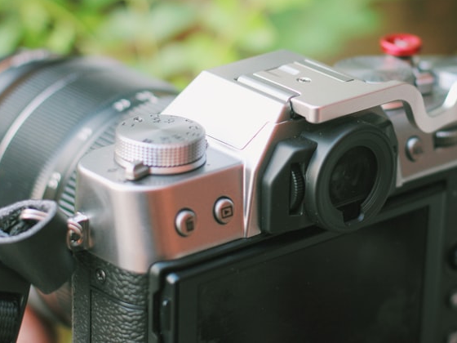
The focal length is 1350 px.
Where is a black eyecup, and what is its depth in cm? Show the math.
Position in the image: (334, 152)
Opposite edges: (323, 227), (374, 113)
Size in pixels = sqrt((374 - 323)^2 + (227 - 113)^2) = 125 px
Physical size: about 3.3 cm
Depth = focal length * physical size / size in pixels = 1350 * 3.3 / 125 = 35.6 cm
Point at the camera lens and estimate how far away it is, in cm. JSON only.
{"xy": [27, 132], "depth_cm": 41.8}
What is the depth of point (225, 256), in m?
0.350
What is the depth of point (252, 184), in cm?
34.9
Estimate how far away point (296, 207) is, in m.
0.356
